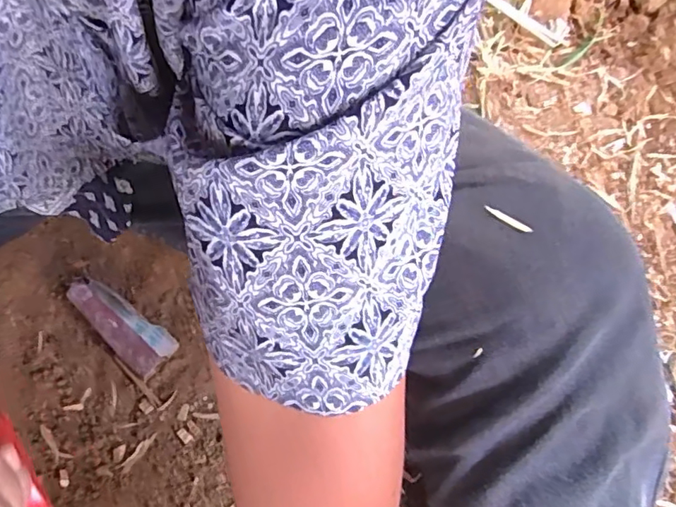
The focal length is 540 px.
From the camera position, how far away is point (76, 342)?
466mm

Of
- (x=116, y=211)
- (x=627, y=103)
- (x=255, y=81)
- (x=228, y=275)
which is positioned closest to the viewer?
(x=255, y=81)

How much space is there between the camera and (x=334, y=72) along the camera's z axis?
156 mm

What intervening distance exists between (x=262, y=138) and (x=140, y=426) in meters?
0.356

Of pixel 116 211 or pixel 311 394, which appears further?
pixel 116 211

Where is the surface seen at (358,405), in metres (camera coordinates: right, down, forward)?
(0.008, 0.060, 0.215)

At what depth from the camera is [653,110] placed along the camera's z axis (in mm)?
622

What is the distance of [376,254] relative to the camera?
0.191 meters

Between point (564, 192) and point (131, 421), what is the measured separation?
370 millimetres

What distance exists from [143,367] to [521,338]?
30.4 centimetres

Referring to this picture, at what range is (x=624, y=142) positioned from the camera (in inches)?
23.49

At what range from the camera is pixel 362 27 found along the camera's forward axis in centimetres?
14.9

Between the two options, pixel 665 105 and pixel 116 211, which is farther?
pixel 665 105

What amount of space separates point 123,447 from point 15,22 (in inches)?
12.85

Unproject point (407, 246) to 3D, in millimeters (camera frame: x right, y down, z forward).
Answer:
(26, -3, 202)

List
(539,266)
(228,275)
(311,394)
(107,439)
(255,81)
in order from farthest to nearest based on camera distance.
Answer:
(107,439), (539,266), (311,394), (228,275), (255,81)

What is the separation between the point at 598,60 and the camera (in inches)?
23.40

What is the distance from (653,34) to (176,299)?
60.2cm

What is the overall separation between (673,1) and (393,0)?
0.664 metres

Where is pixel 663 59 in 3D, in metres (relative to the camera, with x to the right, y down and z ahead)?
(0.373, -0.222, 0.623)

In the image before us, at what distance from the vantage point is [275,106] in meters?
0.164

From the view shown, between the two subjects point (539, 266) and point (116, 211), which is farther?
point (116, 211)

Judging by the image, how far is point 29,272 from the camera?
48.9cm
